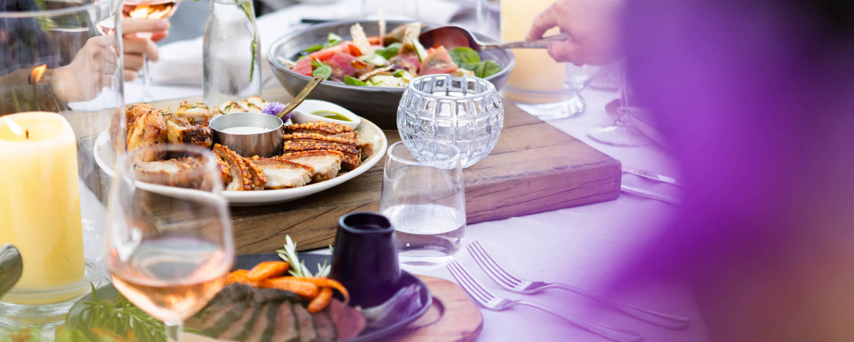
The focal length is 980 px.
The clear drinking glass at pixel x=424, y=200 appears at a camera distance of 0.827 metres.
Of the crystal votive holder at pixel x=453, y=114 and point x=777, y=291, the one sitting further away is the crystal votive holder at pixel x=453, y=114.
The camera's distance to the silver fork at pixel x=541, y=287 comes out to 0.811 metres.
In this image, the depth of the serving spoon at pixel x=469, y=40 is roughly 1.267 metres.
The distance between the lens and the small silver sauce pot at pixel x=259, y=120 is 0.959 metres.
Point x=653, y=274 has a depth from the camera of 0.754 metres.
Point x=816, y=58 appears at a camera distance of 0.678 metres.
